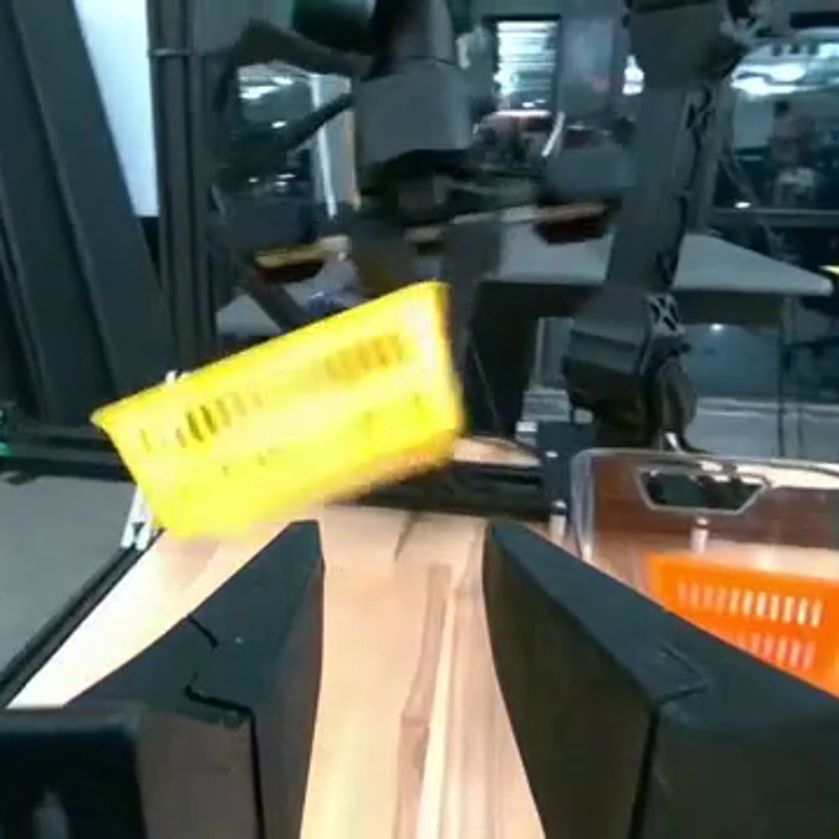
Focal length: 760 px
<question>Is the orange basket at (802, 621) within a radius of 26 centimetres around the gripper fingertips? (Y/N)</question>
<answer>N.</answer>
